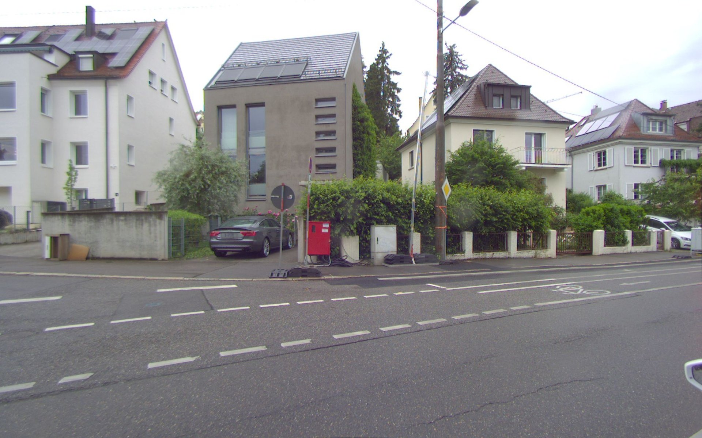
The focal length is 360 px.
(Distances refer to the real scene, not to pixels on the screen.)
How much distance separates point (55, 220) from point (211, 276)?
733 cm

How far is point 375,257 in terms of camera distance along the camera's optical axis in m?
11.4

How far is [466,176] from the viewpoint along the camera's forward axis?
1854cm

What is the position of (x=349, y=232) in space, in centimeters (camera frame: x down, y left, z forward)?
(33, 13, 1138)

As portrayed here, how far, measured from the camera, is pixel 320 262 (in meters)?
10.8

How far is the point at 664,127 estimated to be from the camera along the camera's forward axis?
1279 inches

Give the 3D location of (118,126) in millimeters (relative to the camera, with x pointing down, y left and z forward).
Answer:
(-5569, 14373, 21978)

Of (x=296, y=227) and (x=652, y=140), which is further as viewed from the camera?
(x=652, y=140)

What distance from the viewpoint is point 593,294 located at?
7.46 metres

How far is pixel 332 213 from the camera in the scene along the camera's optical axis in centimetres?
1137

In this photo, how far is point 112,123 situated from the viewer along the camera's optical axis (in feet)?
71.5

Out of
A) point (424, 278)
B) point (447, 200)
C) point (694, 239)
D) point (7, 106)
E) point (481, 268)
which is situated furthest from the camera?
point (7, 106)

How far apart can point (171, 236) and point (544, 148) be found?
75.3 feet

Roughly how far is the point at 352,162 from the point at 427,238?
875cm

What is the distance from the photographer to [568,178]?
3625cm

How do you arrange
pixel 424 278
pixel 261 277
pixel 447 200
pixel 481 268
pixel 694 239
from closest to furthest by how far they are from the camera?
pixel 261 277, pixel 424 278, pixel 481 268, pixel 447 200, pixel 694 239

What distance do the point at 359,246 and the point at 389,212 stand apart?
59.0 inches

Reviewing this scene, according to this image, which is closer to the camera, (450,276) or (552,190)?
(450,276)

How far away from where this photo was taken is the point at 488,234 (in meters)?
15.0

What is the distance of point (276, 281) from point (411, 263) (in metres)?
4.69

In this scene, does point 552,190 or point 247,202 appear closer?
point 247,202

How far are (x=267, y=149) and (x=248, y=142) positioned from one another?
130 centimetres

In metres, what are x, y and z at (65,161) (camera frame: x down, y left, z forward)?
(-3.50, 17.56, 21.95)
